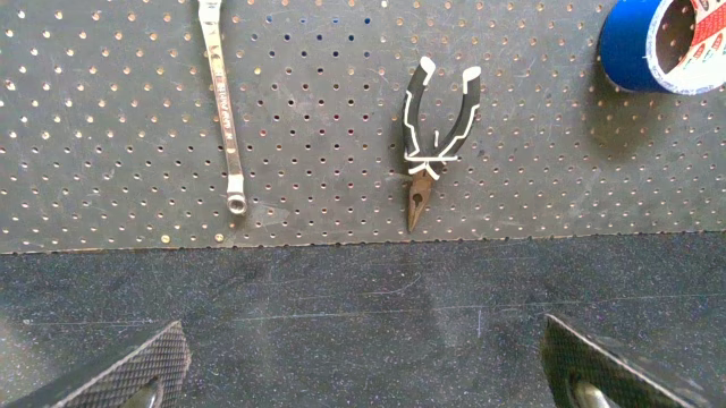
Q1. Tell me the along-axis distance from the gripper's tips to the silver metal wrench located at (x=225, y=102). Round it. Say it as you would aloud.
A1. Twenty-three centimetres

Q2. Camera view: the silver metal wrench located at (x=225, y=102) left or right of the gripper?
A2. Left

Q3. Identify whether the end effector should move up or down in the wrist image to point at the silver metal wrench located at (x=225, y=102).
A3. Up

